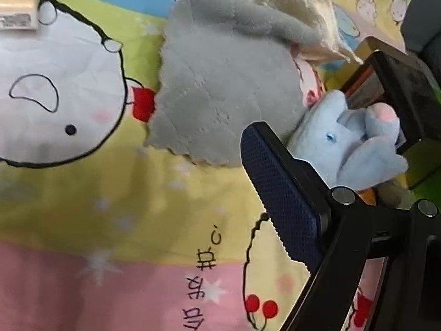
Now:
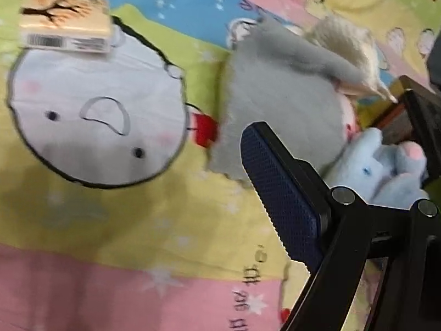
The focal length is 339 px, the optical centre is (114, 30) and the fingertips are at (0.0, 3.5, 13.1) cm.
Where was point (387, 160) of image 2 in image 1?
[356, 125]
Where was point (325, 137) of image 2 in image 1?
[279, 103]
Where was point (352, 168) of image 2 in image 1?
[313, 135]
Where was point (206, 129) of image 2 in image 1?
[146, 102]
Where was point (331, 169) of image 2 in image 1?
[290, 139]
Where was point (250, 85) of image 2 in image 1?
[187, 51]
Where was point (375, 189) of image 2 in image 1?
[343, 157]
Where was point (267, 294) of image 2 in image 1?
[226, 279]
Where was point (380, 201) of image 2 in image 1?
[349, 170]
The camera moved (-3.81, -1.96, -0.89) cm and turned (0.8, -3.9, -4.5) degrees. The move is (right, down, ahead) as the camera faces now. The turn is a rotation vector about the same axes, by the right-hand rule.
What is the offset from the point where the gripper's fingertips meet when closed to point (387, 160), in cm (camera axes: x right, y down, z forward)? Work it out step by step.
Same point in image 1: (356, 125)
Lens distortion: too large to triangulate
Depth by eye ~ 20.6 cm
Right of the camera ~ 23.6 cm
Down from the camera ~ 11.2 cm
Offset = (right, down, depth) - fingertips = (23.6, 11.2, 20.6) - (0.0, 3.5, 13.1) = (23.6, 7.7, 7.5) cm
Is that point where the fingertips would close? no
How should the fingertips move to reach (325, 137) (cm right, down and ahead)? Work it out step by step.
Same point in image 1: (279, 103)
Lens distortion: too large to triangulate
Depth by eye ~ 22.9 cm
Right of the camera ~ 17.3 cm
Down from the camera ~ 8.7 cm
Offset = (right, down, depth) - fingertips = (17.3, 8.7, 22.9) - (0.0, 3.5, 13.1) = (17.3, 5.2, 9.8) cm
Is that point where the fingertips would close? no
